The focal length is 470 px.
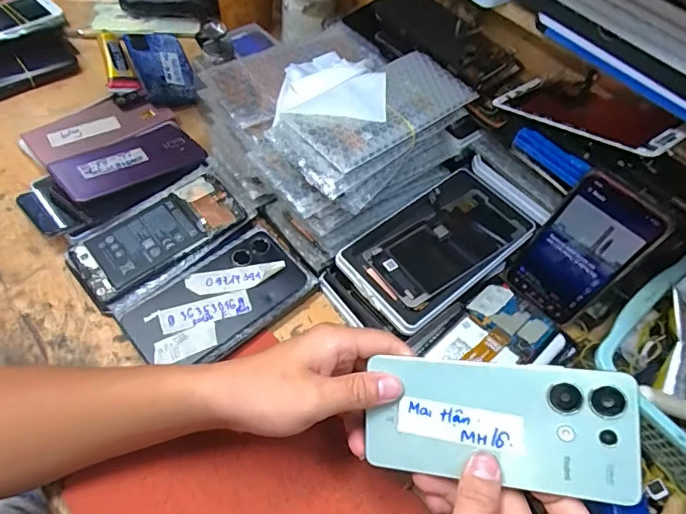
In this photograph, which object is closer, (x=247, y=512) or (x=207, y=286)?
(x=247, y=512)

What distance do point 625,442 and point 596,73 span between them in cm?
33.2

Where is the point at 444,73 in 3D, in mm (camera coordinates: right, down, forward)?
(96, -175, 456)

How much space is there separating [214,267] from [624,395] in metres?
0.327

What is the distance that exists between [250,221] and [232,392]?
219mm

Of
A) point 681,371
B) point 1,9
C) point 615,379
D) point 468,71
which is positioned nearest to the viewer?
point 615,379

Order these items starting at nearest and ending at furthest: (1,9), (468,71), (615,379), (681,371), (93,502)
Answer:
(615,379) < (93,502) < (681,371) < (468,71) < (1,9)

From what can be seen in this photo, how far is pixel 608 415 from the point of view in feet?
0.939

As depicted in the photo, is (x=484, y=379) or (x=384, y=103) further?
(x=384, y=103)

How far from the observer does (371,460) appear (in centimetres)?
32.2

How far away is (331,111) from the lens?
0.409 metres

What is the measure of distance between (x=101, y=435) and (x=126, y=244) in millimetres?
184

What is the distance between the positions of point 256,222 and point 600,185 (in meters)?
0.313

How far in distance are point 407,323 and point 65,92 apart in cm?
50.9

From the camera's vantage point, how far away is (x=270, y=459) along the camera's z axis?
1.209 ft

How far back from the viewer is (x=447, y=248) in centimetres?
66.9

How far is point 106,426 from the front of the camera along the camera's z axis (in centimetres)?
30.4

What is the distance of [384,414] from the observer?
1.061 ft

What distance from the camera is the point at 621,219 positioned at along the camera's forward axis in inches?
15.83

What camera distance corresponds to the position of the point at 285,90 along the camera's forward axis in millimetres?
443

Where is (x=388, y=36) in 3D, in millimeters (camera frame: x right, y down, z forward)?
(48, -237, 509)

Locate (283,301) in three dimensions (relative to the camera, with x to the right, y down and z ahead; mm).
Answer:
(-56, 42, 437)

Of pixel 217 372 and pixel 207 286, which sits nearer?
pixel 217 372
